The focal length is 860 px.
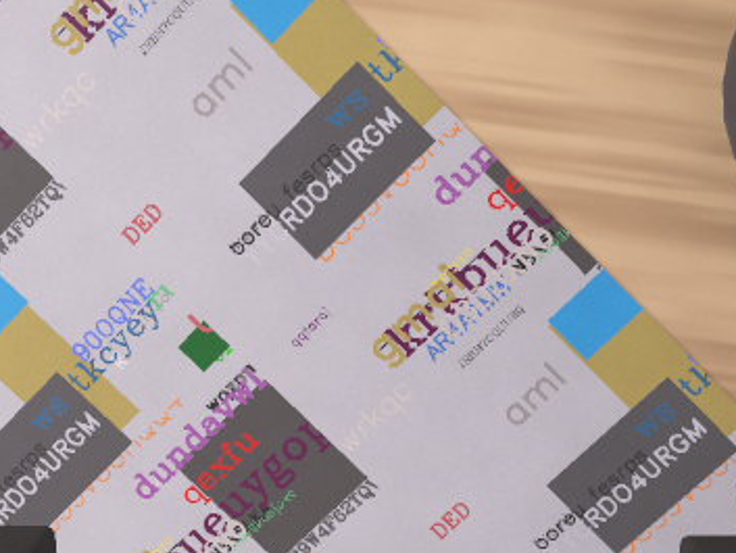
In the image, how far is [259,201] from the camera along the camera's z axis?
0.15 metres

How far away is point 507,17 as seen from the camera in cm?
14.4

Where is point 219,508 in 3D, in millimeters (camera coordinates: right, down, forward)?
(-28, 43, 162)

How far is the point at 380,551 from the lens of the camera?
0.533ft

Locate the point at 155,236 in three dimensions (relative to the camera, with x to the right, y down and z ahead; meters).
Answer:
(-0.038, -0.007, 0.152)

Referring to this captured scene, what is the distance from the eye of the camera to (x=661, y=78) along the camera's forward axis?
0.14 m

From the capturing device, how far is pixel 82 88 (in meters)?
0.15

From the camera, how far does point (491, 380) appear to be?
155mm

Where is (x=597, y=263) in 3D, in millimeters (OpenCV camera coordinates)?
(40, -2, 151)

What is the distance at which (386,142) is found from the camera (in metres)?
0.15

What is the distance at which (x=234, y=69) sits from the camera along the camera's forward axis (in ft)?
0.48

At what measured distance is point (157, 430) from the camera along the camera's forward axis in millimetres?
159
